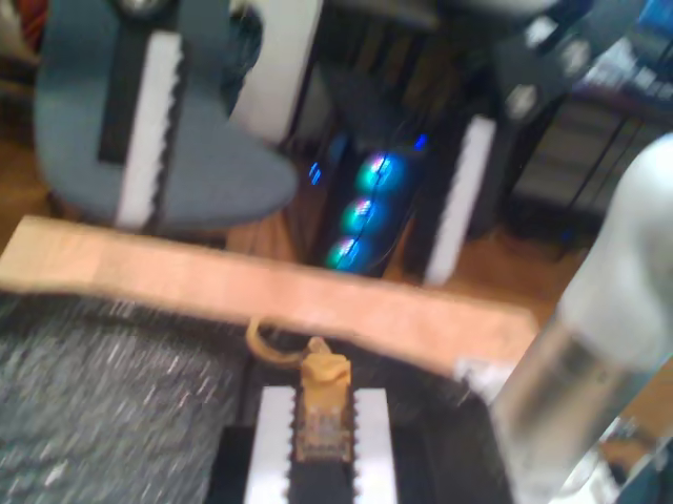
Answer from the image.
point (242, 23) distance from viewpoint ... 1.5 m
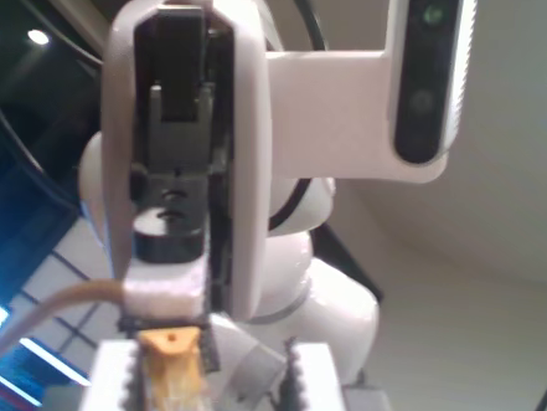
point (507, 60) distance from viewpoint ... 2.3 m
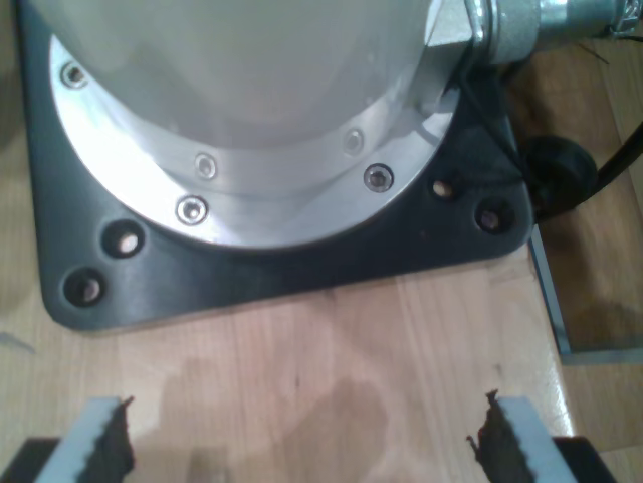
point (402, 211) distance from viewpoint ... 0.2 m
